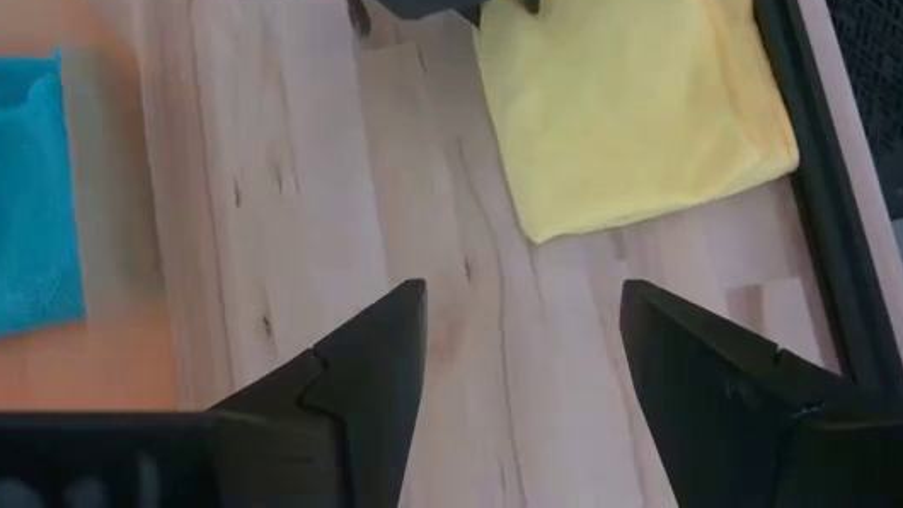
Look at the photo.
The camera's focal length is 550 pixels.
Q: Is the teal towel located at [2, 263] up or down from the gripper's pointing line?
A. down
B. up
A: A
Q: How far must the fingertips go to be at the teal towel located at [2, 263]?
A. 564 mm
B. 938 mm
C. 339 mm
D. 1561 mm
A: C
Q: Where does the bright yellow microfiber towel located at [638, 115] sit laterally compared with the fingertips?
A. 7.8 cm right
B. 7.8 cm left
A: A
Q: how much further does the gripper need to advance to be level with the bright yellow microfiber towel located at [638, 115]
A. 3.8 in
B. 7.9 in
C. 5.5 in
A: B
